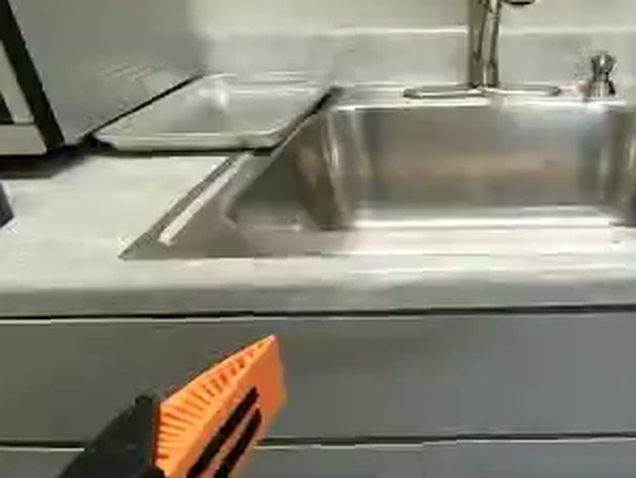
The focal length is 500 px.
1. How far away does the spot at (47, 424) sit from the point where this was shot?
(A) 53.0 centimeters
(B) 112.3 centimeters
(A)
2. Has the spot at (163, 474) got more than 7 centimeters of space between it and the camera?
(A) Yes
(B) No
(A)
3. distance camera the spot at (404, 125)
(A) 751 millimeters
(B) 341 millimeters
(A)
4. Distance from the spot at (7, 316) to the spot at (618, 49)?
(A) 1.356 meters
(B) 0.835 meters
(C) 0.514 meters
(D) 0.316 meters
(B)
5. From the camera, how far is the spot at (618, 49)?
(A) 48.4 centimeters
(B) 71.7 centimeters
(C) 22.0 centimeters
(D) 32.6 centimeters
(B)
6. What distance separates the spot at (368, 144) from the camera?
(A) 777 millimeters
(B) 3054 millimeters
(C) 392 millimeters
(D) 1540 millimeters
(A)
